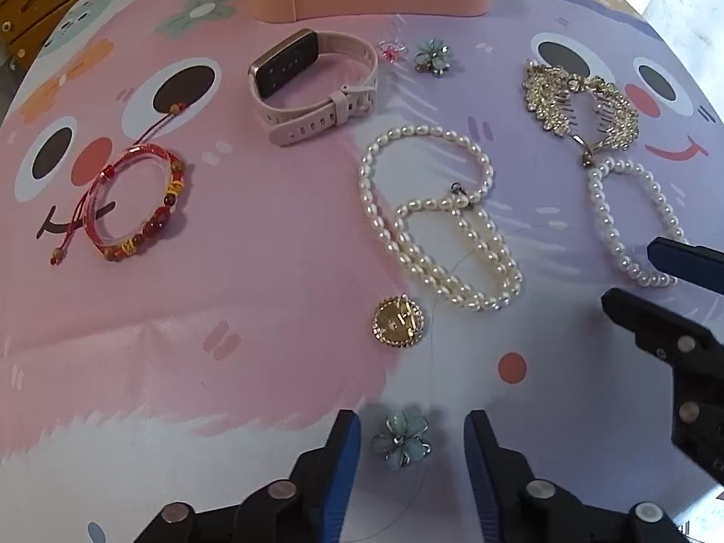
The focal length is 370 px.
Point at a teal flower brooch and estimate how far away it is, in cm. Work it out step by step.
Location: (402, 440)
Edge pixels: (372, 442), (426, 436)
Apparent size = sqrt((426 - 372)^2 + (442 - 436)^2) = 54 px
Actual size: about 2.1 cm
Distance from the camera = focal length * actual size / apparent size = 370 * 2.1 / 54 = 14.4 cm
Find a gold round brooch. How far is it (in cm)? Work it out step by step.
Location: (399, 323)
Edge pixels: (372, 324), (425, 319)
Apparent size = sqrt((425 - 372)^2 + (324 - 319)^2) = 53 px
Actual size: about 2.1 cm
Distance from the camera = focal length * actual size / apparent size = 370 * 2.1 / 53 = 14.7 cm
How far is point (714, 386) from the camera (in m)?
0.090
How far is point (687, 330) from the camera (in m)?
0.109
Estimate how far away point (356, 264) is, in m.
0.147
